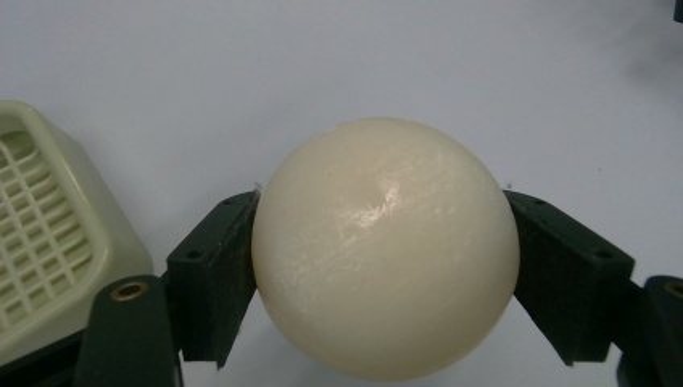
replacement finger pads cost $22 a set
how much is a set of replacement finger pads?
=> $22
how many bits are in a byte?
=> eight bits
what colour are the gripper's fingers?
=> they're black.
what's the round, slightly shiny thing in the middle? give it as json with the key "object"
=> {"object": "ball"}
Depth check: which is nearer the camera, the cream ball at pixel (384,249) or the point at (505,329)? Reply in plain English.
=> The cream ball at pixel (384,249) is nearer.
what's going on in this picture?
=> a gripper is holding a cream ball between its two dark fingers over a pale surface, with a cream plastic thing with a grid pattern off to the left.
